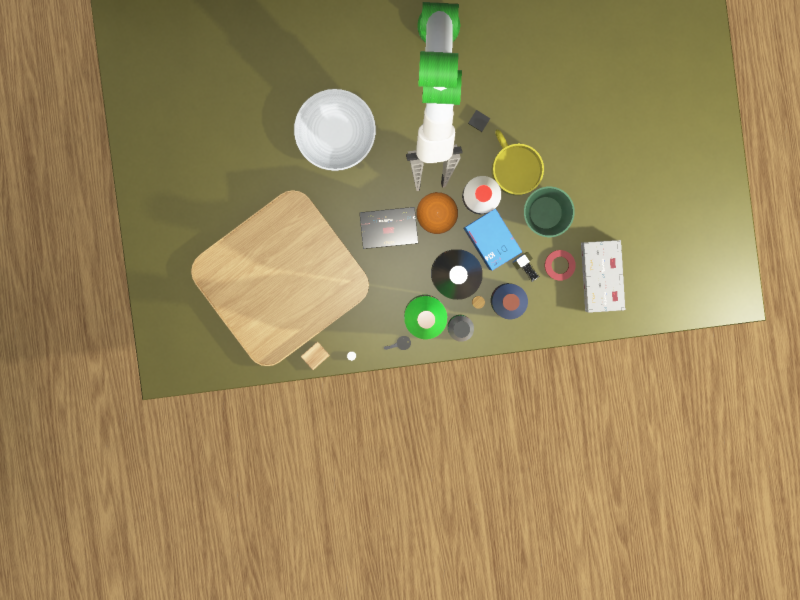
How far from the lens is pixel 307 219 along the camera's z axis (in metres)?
4.51

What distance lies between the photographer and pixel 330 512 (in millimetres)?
5344

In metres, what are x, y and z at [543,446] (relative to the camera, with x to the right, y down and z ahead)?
(0.312, 0.318, 5.340)

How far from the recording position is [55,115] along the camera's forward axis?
17.477ft

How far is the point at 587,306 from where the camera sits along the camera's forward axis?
14.610 ft

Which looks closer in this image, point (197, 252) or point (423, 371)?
point (197, 252)

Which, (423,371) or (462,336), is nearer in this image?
(462,336)

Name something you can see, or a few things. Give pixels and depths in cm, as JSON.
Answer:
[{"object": "block", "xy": [315, 355], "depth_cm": 449.8}, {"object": "bottle", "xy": [481, 195], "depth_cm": 430.3}]

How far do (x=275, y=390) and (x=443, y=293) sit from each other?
1.13 m

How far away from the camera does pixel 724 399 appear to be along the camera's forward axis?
5338 mm

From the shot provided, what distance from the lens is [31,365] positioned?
5338 mm

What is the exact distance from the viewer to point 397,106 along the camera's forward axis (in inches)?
177.66

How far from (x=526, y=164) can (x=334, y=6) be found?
45.6cm

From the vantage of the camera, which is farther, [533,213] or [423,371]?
[423,371]

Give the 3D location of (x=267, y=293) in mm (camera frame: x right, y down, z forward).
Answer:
(-244, -12, 4517)

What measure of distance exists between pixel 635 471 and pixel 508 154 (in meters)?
1.09

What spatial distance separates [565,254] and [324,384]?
99.7cm

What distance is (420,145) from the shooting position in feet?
14.12
